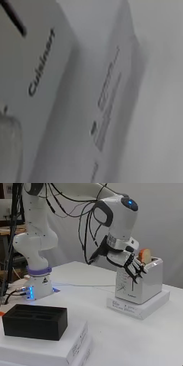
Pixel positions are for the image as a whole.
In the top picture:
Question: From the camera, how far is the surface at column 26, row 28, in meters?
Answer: 0.236 meters

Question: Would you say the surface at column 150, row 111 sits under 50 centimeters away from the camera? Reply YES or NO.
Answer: YES

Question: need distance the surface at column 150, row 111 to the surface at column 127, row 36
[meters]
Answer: 0.058 meters

